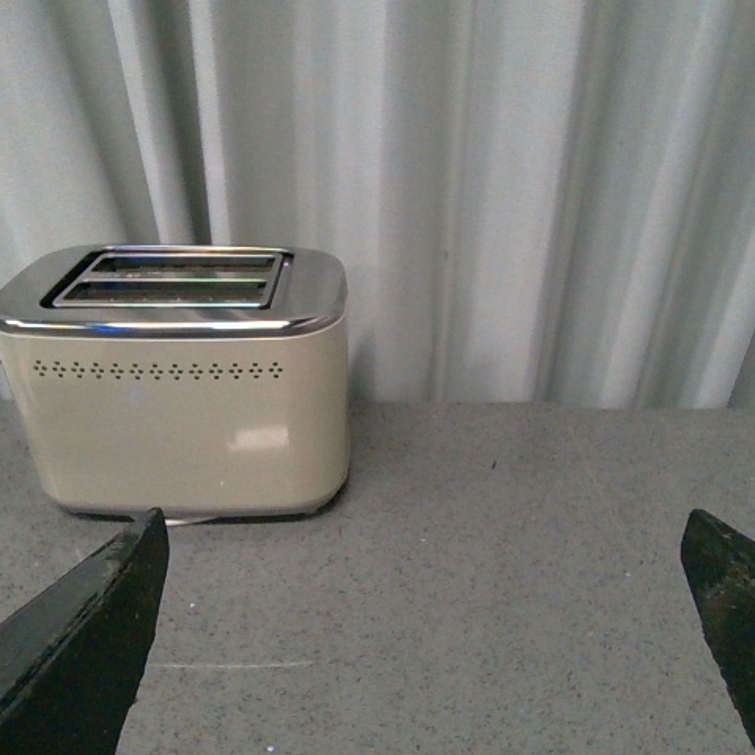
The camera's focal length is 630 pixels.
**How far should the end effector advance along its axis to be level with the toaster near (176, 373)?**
approximately 11.5 inches

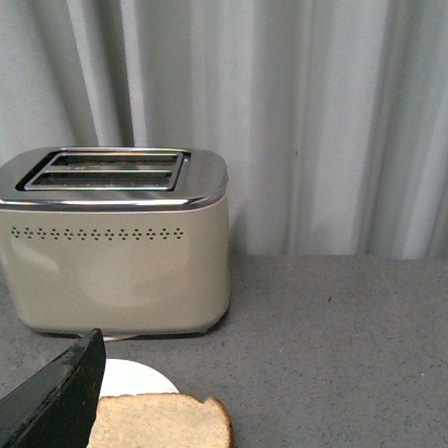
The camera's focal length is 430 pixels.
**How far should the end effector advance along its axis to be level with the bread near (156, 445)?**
approximately 6.0 inches

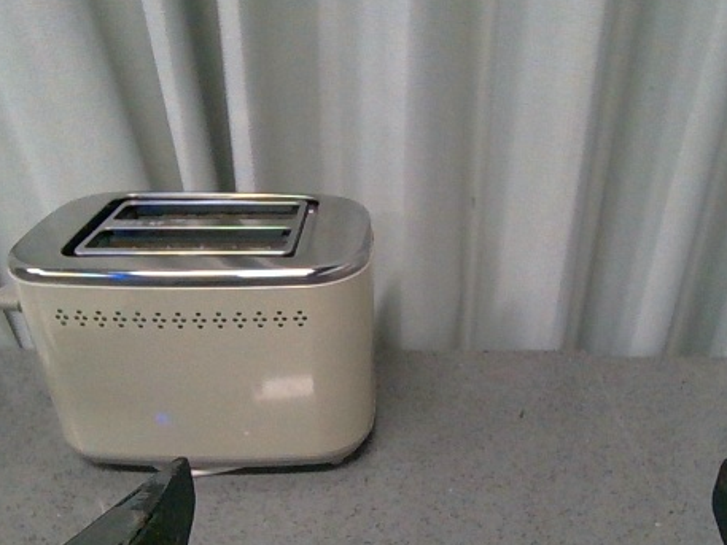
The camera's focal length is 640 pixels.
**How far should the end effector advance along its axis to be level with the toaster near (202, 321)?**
approximately 11.5 inches

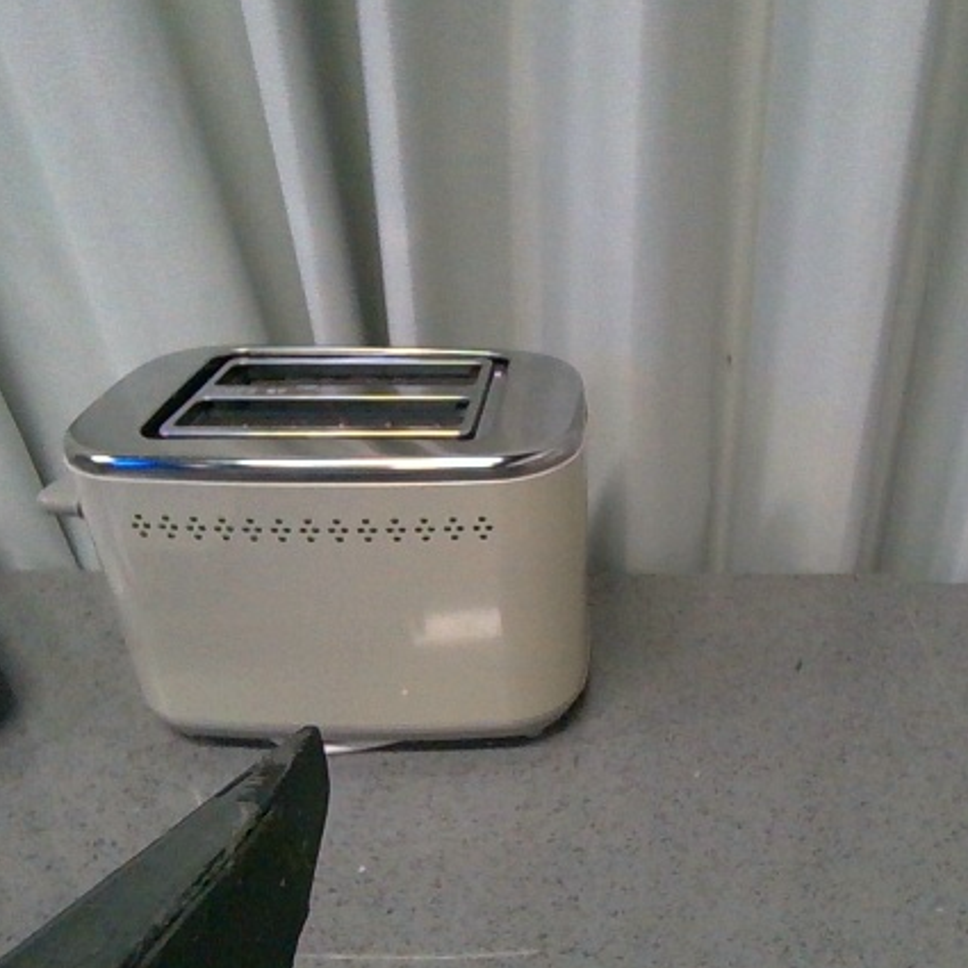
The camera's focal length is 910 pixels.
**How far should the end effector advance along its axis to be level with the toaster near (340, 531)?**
approximately 11.4 inches

